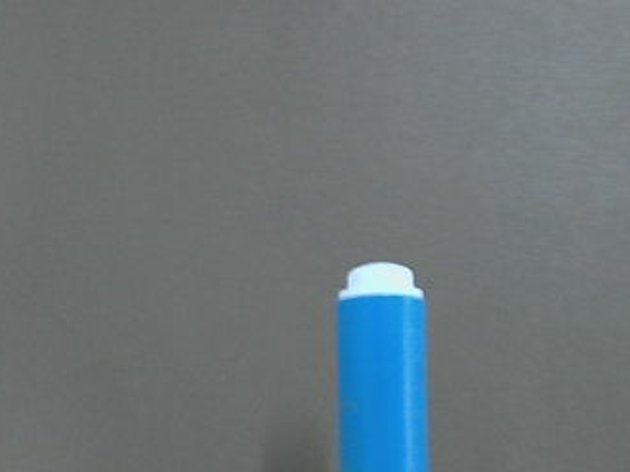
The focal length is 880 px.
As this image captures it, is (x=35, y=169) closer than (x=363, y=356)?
No

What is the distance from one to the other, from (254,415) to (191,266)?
4.3 centimetres

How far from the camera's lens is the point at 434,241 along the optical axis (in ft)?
0.762

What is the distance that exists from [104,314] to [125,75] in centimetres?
6.8

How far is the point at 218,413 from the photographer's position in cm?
22.5

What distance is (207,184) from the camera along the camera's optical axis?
24.0cm

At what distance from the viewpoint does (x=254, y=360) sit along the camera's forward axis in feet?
0.747

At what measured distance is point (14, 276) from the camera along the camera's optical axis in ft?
0.777

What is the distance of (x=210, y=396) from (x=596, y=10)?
14.8 centimetres

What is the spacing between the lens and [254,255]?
23.4cm

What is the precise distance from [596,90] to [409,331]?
0.119 metres

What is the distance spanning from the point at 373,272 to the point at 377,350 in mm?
14

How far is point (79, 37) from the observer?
252 mm

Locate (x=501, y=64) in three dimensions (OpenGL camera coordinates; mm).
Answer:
(51, 47, -243)

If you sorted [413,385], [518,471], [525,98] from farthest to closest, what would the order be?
[525,98]
[518,471]
[413,385]

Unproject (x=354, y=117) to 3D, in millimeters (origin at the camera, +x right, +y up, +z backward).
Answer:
(11, 32, -242)

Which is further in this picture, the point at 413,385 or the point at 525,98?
the point at 525,98

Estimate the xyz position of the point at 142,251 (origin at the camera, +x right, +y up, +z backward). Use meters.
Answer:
(-0.046, -0.004, -0.236)

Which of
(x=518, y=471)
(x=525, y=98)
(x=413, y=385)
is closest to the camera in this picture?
(x=413, y=385)

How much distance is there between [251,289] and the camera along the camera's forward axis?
0.232 meters

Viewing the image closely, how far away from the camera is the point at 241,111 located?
24.4cm

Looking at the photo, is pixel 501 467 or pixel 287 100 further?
pixel 287 100

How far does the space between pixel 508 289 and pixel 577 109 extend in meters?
0.053
